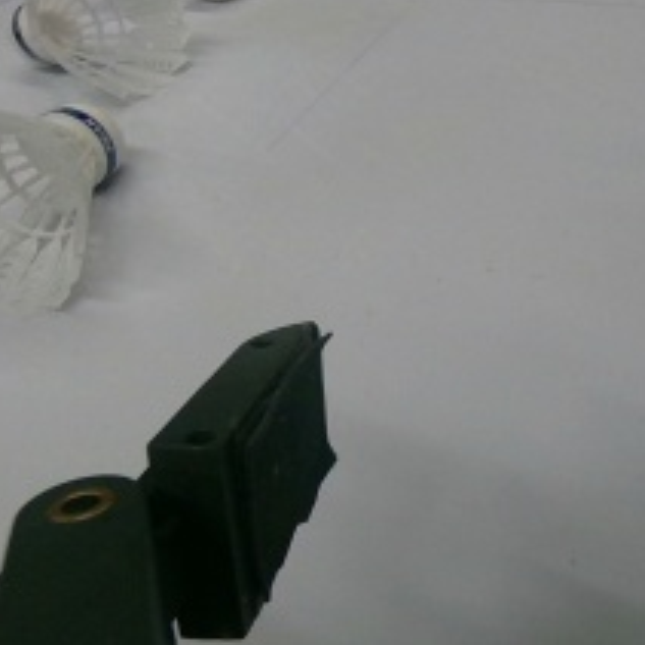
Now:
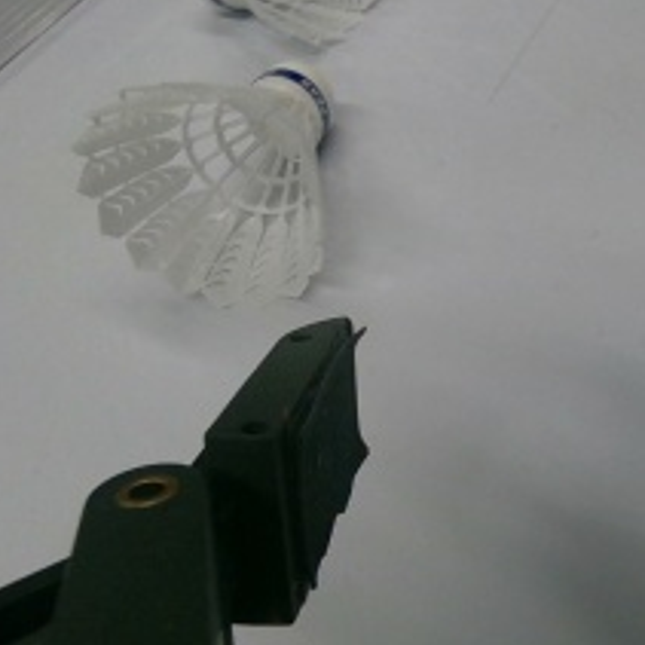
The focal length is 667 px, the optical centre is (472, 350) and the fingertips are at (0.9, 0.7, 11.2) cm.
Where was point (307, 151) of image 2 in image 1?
[82, 180]
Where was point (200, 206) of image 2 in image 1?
out of view
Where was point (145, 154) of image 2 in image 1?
out of view
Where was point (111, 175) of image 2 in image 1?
out of view
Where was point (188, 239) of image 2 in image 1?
out of view
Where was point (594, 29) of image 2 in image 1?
[371, 97]
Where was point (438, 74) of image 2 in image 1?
[229, 127]
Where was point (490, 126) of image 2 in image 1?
[266, 170]
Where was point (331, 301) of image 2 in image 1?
[93, 312]
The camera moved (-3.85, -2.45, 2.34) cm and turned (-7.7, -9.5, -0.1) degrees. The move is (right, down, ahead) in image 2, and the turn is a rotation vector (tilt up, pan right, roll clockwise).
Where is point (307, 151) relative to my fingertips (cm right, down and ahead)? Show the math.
In image 1: (82, 180)
Lens distortion: small
With the camera's turn undone = (82, 180) rotated by (7.7, 9.5, 0.1) degrees = (206, 98)
Parallax in x = 206 − 307 = -101 px
Pixels from centre = 206 − 472 = -266 px
Depth = (focal length × move right − pixels from centre × move ahead) / parallax = (667 × (-3.85) − (-266) × 2.34) / (-101) = (-2567.95 − (-622.44)) / (-101) = -1945.51 / (-101) = 19.3 cm
Right of the camera = (x − centre x) × depth / focal length = (307 − 472) × 19.3 / 667 = -4.8 cm
Down from the camera = (y − centre y) × depth / focal length = (151 − 350) × 19.3 / 667 = -5.8 cm
Offset = (right, down, depth) − fingertips = (-4.8, -5.8, 19.3) − (0.9, 0.7, 11.2) = (-5.7, -6.5, 8.1) cm
Would the fingertips close on that exact spot? no
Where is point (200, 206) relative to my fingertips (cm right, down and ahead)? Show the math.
In image 1: out of view, so can't triangulate
Depth by eye ≈ 19.0 cm
Right of the camera = (x − centre x) × depth / focal length = (200 − 472) × 19.0 / 667 = -7.7 cm
Down from the camera = (y − centre y) × depth / focal length = (206 − 350) × 19.0 / 667 = -4.1 cm
Offset = (right, down, depth) − fingertips = (-7.7, -4.1, 19.0) − (0.9, 0.7, 11.2) = (-8.6, -4.8, 7.8) cm
Would the fingertips close on that exact spot? no
